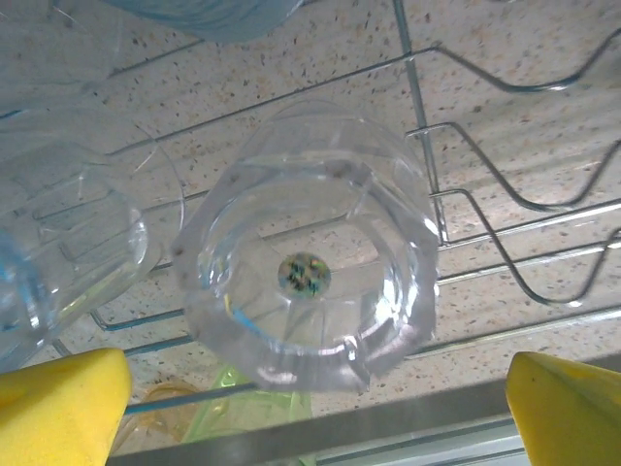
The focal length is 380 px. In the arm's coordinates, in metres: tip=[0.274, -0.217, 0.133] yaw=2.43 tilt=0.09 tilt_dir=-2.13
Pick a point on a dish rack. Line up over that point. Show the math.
Dish rack: pixel (568, 211)
Spot straight below the gripper: (316, 351)
Gap right in the picture ≈ 0.133 m
Gap up in the picture ≈ 0.001 m
Picture right, in the arm's axes = (cos(yaw), sin(yaw)) = (cos(2.43), sin(2.43)) = (-0.757, 0.653)
Picture up, in the arm's axes = (-sin(yaw), cos(yaw)) = (-0.653, -0.757)
Move = gap right × picture right + gap up × picture up = 0.133 × (-0.757, 0.653) + 0.001 × (-0.653, -0.757) = (-0.101, 0.086) m
New position = tip + move = (0.274, -0.217) + (-0.101, 0.086) = (0.173, -0.131) m
Length of the move = √((-0.101)² + 0.086²) = 0.133 m
Already lined up (within 0.02 m)? 0.133 ≥ 0.02, so no
